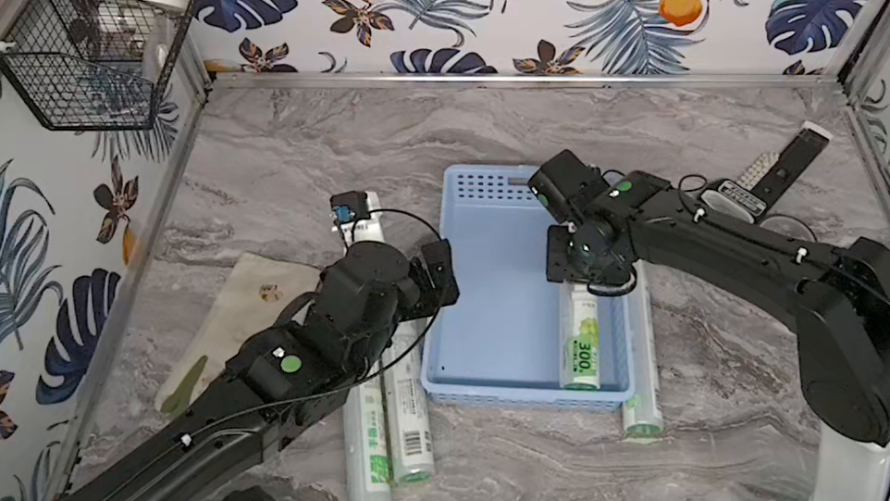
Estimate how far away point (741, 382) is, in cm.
89.7
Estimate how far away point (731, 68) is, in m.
1.29
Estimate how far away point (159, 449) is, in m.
0.48
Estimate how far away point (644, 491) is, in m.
0.82
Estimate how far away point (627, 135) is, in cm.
116.2
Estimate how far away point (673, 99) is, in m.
1.22
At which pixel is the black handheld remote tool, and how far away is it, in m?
(768, 175), 1.096 m
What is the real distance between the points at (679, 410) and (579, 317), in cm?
18.2
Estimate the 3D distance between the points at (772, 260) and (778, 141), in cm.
66.1
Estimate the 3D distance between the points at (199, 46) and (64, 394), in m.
0.59
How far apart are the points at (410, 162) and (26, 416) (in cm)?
59.7
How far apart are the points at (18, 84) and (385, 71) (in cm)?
63.3
